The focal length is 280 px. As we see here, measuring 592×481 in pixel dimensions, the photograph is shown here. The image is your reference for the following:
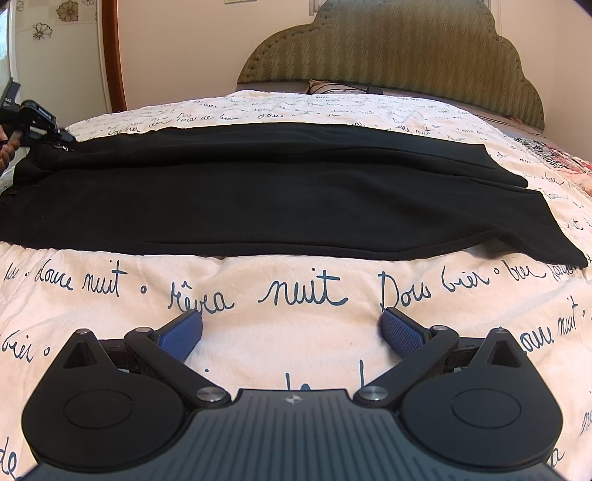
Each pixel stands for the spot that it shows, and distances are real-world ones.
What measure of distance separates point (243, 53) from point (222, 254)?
4.594 feet

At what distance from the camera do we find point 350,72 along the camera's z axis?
117.5cm

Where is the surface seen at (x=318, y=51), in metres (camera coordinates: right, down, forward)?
(0.114, -0.980, 1.105)

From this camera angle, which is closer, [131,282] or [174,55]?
[131,282]

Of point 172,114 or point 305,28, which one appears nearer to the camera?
point 172,114

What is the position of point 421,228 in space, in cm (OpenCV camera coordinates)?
(9.4, -1.6, 18.9)

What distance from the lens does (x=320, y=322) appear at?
137 mm

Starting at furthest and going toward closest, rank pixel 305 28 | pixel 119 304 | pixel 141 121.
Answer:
pixel 305 28 > pixel 141 121 > pixel 119 304

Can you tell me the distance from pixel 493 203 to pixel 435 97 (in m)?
1.456

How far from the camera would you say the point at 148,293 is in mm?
151

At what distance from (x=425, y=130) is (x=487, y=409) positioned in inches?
17.74

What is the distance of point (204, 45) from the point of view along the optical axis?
107.0cm

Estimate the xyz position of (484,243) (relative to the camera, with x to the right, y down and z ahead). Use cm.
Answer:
(14.4, -0.5, 17.5)

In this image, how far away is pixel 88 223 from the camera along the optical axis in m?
0.179

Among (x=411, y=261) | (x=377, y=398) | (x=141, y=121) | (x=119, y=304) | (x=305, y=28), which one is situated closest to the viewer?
(x=377, y=398)

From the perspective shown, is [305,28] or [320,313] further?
[305,28]

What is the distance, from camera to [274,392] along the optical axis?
0.057m

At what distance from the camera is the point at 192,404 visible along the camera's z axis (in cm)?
5.4

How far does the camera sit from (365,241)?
0.178 m

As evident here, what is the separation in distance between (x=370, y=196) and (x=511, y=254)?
0.418 feet

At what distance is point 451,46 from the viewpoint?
1050 millimetres

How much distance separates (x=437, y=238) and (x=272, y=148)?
7.19 inches

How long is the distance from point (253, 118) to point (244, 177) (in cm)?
21.3
